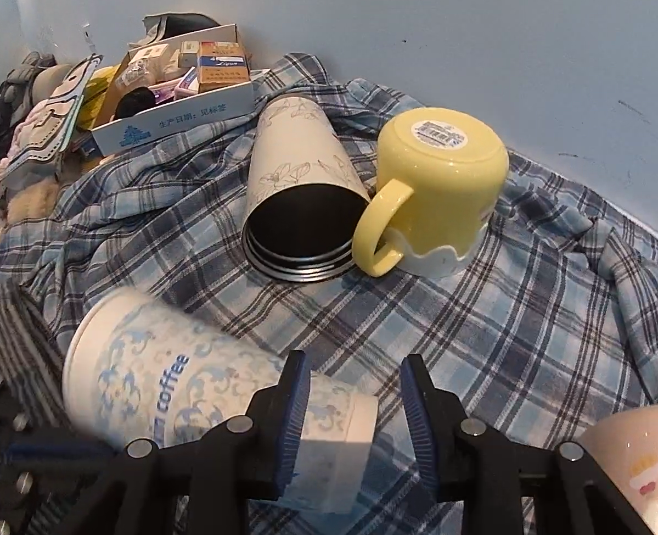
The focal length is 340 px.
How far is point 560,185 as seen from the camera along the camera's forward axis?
0.286m

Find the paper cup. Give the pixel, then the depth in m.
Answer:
(176,382), 0.118 m

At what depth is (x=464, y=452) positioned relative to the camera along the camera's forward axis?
7.2 cm

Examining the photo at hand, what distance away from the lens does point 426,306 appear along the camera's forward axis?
0.716ft

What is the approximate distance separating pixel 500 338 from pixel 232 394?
17.0 centimetres

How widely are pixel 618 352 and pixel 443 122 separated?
0.699 feet

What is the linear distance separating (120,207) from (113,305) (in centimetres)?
17.6

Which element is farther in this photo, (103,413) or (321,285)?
(321,285)

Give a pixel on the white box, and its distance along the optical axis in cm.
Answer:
(172, 121), 30.6 cm

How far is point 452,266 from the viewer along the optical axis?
223 mm

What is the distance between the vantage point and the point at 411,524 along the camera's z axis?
0.446 ft

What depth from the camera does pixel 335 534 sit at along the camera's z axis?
0.446 ft

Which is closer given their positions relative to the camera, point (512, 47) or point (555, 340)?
point (555, 340)

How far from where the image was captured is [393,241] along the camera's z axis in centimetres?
21.8

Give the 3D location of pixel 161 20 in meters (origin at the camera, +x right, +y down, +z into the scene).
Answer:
(-0.307, -0.440, 0.427)

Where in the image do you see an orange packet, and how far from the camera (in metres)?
(223, 67), 0.311 metres

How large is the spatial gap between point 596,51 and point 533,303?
25.3 centimetres

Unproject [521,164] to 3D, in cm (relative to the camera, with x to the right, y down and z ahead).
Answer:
(20.6, -11.4, 31.1)

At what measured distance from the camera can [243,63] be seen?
1.064ft

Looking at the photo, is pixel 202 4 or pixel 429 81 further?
pixel 202 4
